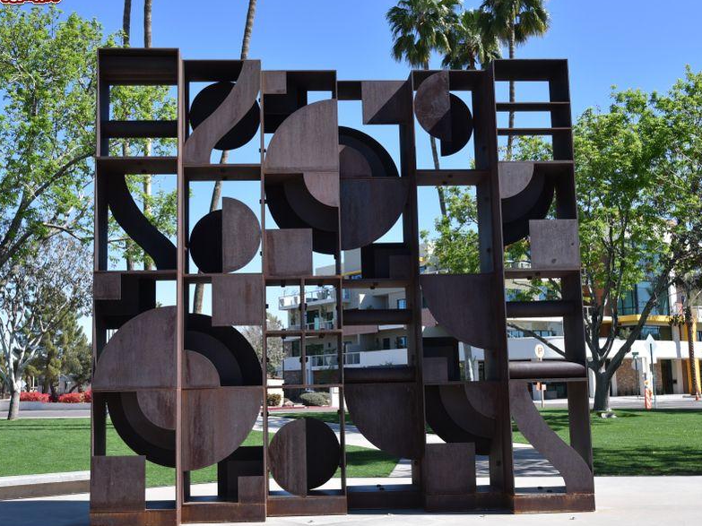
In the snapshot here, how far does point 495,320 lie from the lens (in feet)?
36.3

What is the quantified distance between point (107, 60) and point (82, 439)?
14900mm

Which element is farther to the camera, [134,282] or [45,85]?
[45,85]

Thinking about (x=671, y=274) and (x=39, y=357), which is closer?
(x=671, y=274)

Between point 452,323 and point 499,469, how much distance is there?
1.95 meters

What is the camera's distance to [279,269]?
35.4 feet

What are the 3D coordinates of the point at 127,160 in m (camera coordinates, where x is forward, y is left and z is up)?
(10.51, 2.76, 1.26)

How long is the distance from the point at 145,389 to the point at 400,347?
155ft

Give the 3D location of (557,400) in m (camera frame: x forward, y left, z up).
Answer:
(53.00, -12.66, -8.48)

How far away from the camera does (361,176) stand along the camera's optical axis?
37.5 ft

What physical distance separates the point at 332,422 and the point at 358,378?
61.7ft

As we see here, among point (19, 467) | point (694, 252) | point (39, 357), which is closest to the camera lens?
point (19, 467)

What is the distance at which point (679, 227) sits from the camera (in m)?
26.1

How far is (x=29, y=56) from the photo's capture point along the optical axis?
22778 millimetres

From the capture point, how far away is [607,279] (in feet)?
94.2

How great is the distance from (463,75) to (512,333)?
4427 cm

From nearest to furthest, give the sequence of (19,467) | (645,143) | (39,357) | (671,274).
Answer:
(19,467) < (645,143) < (671,274) < (39,357)

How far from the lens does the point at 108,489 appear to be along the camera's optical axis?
9919mm

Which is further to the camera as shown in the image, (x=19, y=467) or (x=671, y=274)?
(x=671, y=274)

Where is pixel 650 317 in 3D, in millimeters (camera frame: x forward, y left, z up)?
(60086, -20790, -3798)

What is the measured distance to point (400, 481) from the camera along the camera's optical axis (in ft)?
46.7

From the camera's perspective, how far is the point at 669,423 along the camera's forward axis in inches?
1095

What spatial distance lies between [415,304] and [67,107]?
15.0 m
